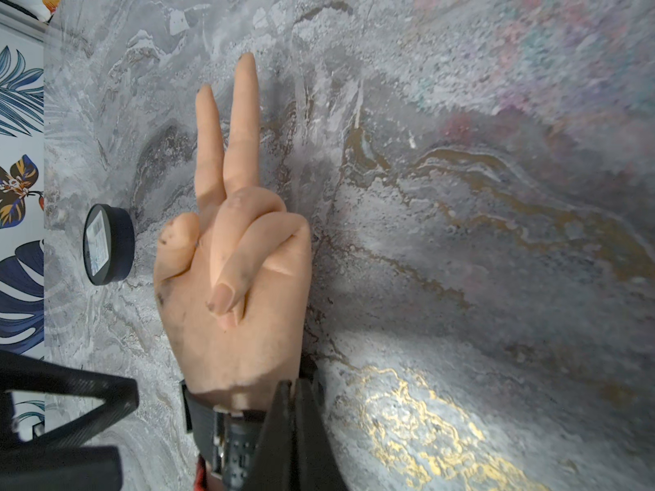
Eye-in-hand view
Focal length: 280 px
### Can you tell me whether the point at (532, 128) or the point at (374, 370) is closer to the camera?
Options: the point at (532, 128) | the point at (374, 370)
the point at (532, 128)

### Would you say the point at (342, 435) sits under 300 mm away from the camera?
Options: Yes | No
Yes

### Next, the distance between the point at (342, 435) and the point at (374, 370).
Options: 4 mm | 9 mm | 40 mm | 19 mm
40 mm

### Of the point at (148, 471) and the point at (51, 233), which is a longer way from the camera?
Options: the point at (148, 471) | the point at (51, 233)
the point at (51, 233)

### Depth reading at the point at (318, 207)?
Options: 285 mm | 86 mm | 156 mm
156 mm

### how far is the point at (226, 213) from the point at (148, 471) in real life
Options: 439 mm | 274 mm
274 mm

